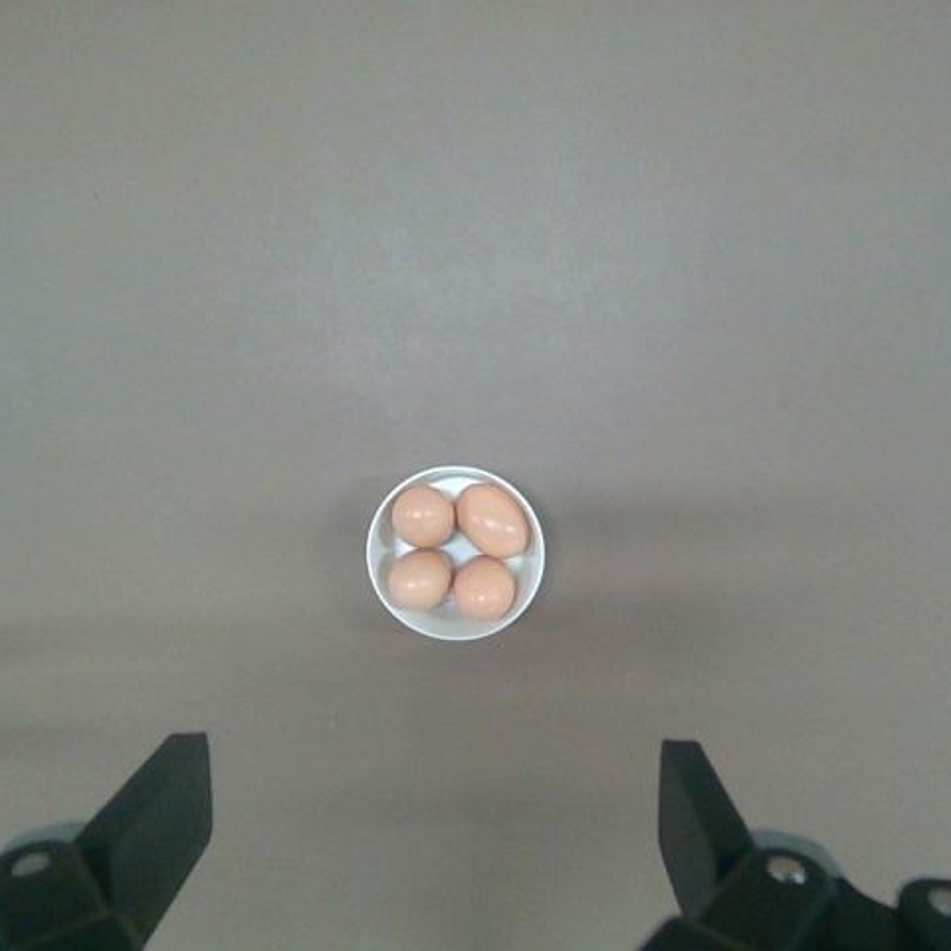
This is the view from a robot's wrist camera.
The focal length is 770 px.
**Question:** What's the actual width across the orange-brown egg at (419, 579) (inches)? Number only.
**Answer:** 1.7

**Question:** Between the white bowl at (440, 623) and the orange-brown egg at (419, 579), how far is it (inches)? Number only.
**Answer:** 1.5

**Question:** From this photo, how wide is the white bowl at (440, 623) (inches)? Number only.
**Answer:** 4.7

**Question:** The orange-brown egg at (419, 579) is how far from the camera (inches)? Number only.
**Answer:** 20.2

